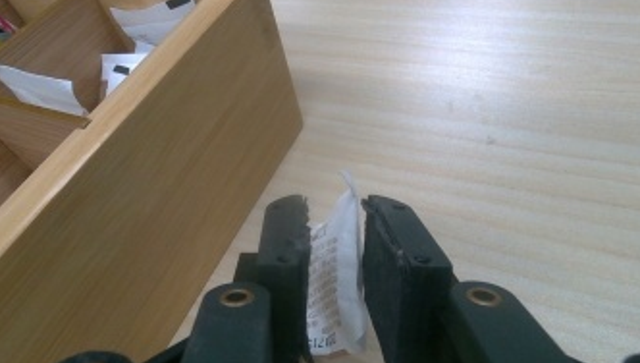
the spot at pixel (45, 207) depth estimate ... 3.7 inches.
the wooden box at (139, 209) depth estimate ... 4.7 inches.
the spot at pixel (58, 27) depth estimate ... 6.3 inches.
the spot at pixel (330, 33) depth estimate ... 9.8 inches.
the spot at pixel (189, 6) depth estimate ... 6.0 inches.
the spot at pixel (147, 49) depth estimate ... 7.1 inches.
